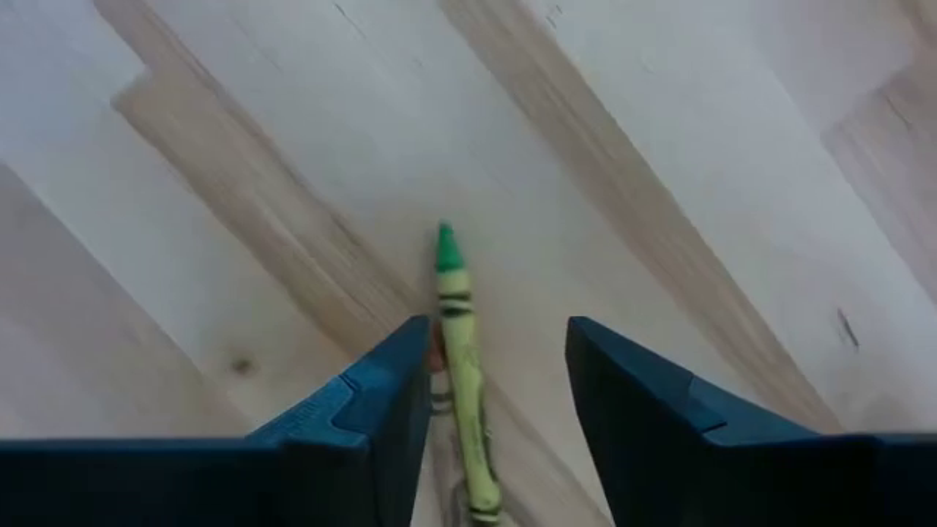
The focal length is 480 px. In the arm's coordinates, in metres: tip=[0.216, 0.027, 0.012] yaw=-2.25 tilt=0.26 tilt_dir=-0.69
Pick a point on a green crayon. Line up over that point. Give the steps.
Green crayon: at (457, 337)
Where the gripper would land: (504, 320)
Gap right in the picture ≈ -0.013 m
Gap up in the picture ≈ -0.004 m
Picture right, in the arm's axes = (cos(yaw), sin(yaw)) = (cos(-2.25), sin(-2.25)) = (-0.628, -0.778)
Picture up, in the arm's axes = (-sin(yaw), cos(yaw)) = (0.778, -0.628)
Move = gap right × picture right + gap up × picture up = -0.013 × (-0.628, -0.778) + (-0.004) × (0.778, -0.628) = (0.005, 0.013) m
Goal = tip + move = (0.216, 0.027) + (0.005, 0.013) = (0.221, 0.040) m
Length of the move = √(0.005² + 0.013²) = 0.014 m
Lined up already (within 0.02 m)? 0.014 < 0.02, so yes
